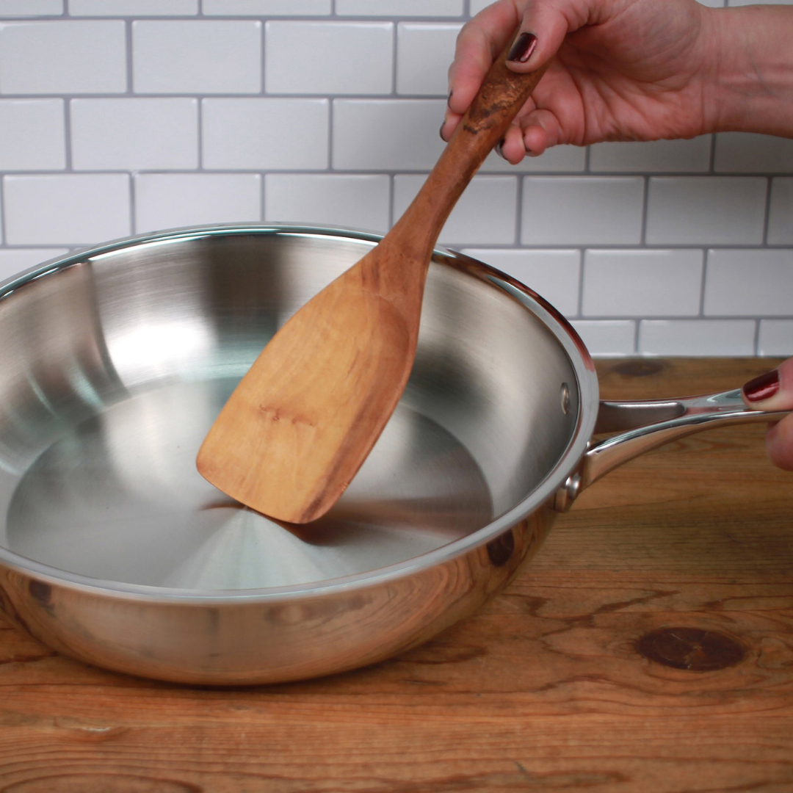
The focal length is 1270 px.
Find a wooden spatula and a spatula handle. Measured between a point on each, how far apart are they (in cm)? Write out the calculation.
Wooden spatula: pixel (347, 345), depth ≈ 62.2 cm
Spatula handle: pixel (468, 150), depth ≈ 59.9 cm
Gap in the image plane ≈ 10.8 cm
Depth gap = 62.2 - 59.9 = 2.3 cm
Distance = √(gap in the image plane² + depth gap²) = √(10.8² + 2.3²) = 11.0 cm
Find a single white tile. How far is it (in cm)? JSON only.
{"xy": [266, 133], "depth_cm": 74.9}
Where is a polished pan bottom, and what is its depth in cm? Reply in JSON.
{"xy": [205, 531], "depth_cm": 57.7}
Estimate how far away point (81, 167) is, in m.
0.757
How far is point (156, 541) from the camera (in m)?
0.571
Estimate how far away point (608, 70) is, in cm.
74.5
